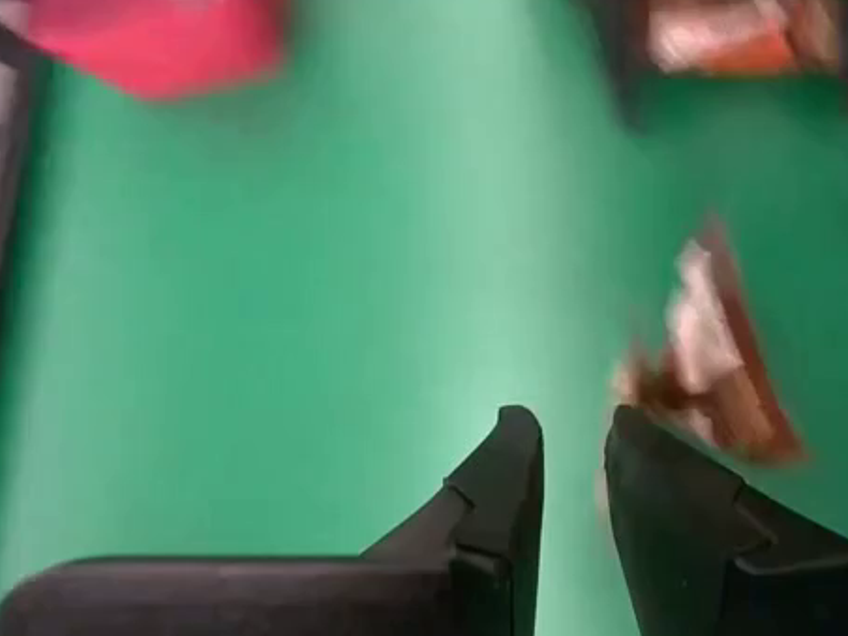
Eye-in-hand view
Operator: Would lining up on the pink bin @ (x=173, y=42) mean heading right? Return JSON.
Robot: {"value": false}
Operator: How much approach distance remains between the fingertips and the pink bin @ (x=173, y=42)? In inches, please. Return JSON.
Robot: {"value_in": 11.5}
